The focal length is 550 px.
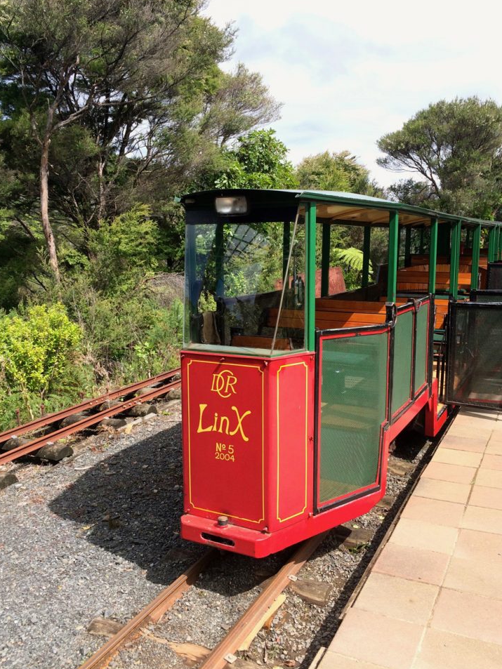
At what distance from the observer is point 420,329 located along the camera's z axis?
231 inches

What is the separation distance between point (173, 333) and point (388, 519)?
8.34m

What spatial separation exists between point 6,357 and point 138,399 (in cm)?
241

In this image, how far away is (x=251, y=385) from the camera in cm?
355

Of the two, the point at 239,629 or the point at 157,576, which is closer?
the point at 239,629

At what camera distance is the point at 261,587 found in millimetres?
3963

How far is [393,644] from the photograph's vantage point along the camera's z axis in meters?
3.10

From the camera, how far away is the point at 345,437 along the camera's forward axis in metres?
4.07

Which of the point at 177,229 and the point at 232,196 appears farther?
the point at 177,229

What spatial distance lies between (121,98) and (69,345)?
34.7 feet

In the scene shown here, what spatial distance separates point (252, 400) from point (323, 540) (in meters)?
1.74

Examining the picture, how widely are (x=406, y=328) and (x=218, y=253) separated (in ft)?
6.83

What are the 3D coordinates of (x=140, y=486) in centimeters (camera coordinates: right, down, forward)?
(-113, 156, 560)

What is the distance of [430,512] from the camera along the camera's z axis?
470cm

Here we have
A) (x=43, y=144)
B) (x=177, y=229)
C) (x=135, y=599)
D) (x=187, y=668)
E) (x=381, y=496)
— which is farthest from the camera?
(x=177, y=229)

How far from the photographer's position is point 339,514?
407 centimetres

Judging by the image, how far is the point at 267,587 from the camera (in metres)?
3.90

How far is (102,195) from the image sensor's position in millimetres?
17064

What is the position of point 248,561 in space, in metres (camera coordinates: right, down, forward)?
(-0.02, 1.79, 4.30)

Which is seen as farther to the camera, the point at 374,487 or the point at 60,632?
the point at 374,487

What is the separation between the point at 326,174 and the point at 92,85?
12.9 meters

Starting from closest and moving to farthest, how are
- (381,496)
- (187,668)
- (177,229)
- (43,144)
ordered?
(187,668) → (381,496) → (43,144) → (177,229)

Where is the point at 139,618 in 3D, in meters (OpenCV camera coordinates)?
(-0.71, 1.81, 3.47)
